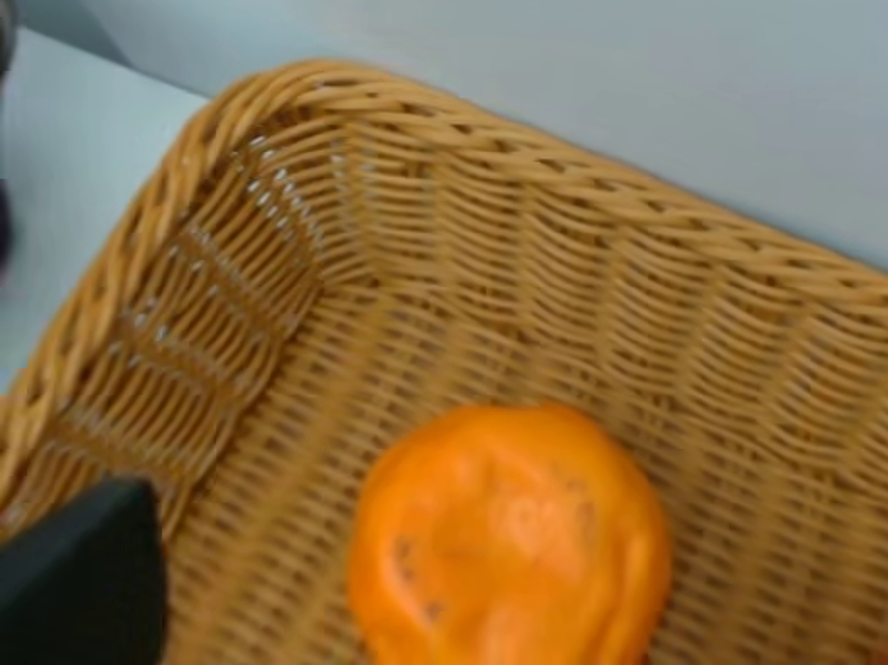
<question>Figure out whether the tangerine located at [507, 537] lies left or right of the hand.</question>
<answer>left</answer>
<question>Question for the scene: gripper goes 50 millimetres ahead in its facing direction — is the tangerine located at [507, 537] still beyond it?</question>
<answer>yes</answer>
